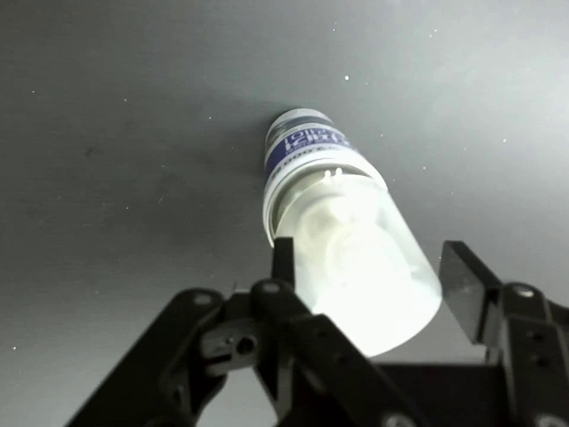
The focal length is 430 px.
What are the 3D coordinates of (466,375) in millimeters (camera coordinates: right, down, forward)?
(39, 34, 92)

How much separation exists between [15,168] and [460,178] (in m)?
0.37

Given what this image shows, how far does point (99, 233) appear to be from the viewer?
0.38 m

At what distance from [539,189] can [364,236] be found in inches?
11.66

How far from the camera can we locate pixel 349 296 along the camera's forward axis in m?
0.16

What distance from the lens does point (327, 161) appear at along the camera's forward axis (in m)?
0.20

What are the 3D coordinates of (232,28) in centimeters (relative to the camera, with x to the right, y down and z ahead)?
(-3.9, -13.8, 32.5)

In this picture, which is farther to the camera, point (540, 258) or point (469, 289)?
point (540, 258)

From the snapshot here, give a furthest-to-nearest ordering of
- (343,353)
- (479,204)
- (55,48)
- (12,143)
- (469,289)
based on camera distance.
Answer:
(479,204), (12,143), (55,48), (469,289), (343,353)

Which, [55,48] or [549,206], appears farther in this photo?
[549,206]

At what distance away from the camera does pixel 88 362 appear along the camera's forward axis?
0.43 metres

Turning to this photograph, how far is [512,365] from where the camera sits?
0.280ft

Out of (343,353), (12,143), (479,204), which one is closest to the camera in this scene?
(343,353)

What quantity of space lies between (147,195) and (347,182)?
0.23 metres

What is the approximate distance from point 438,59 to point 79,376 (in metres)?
0.44

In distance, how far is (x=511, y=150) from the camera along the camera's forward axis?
0.37 metres

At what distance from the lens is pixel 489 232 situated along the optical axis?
397 mm

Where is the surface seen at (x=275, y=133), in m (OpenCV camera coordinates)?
(-0.006, -0.056, 0.301)

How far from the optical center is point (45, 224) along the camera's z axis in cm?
37.4

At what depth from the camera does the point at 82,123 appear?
34.6 cm

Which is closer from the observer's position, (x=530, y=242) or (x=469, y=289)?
(x=469, y=289)

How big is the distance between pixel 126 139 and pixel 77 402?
28.0cm

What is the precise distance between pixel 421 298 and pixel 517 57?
0.27 meters
